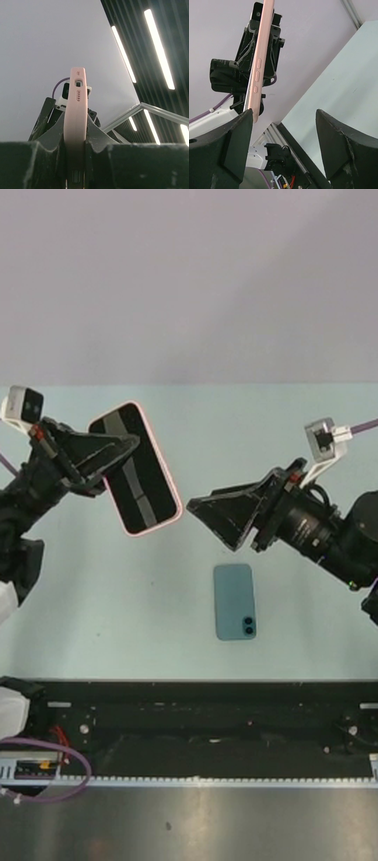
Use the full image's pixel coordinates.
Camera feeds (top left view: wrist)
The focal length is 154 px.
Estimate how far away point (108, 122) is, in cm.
99.8
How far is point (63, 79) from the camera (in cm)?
83.8
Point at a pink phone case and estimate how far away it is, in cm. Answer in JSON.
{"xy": [75, 114], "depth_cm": 9.1}
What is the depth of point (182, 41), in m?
1.775
